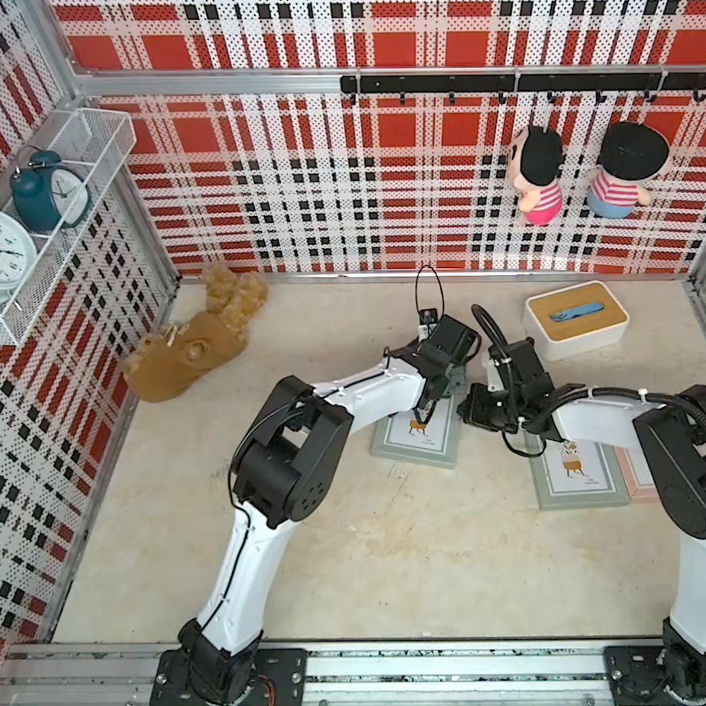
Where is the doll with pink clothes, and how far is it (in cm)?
(534, 172), 95.1 cm
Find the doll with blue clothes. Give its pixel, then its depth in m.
(618, 182), 0.990 m
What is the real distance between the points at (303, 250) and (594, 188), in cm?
62.4
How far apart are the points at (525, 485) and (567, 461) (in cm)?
8.6
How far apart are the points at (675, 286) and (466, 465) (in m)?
0.647
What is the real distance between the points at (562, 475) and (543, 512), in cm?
7.3
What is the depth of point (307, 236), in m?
1.222
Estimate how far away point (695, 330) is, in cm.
114.9
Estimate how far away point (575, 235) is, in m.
1.226
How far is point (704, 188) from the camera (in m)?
1.112
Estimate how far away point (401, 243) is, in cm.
124.5
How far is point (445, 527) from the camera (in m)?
0.888
